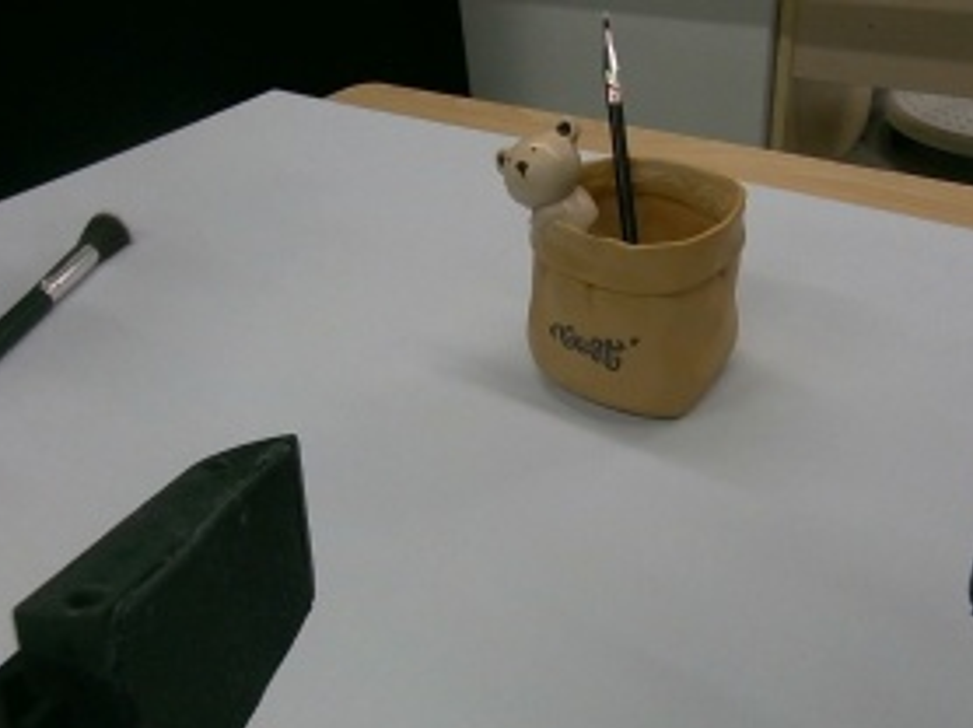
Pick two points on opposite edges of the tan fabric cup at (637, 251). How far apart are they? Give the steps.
Physical size ≈ 9.8 cm
Opposite edges: (626, 406), (644, 162)
Size in the image = √((644 − 626)² + (406 − 162)²) = 245 px
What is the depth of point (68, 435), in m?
0.320
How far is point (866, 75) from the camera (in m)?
1.378
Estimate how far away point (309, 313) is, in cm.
37.9
